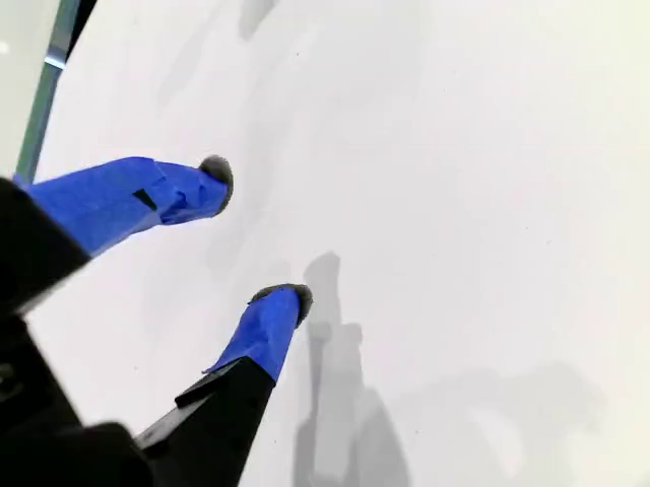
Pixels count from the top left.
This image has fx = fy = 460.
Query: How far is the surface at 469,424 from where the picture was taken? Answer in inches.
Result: ~4.5 in.
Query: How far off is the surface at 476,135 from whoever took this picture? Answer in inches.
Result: ~5.1 in.
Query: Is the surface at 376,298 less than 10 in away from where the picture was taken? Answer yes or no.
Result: Yes.
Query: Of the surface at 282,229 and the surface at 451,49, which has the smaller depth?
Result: The surface at 451,49.
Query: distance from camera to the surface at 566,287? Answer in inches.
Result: ~4.1 in.
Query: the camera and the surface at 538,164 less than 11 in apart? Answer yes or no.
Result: Yes.
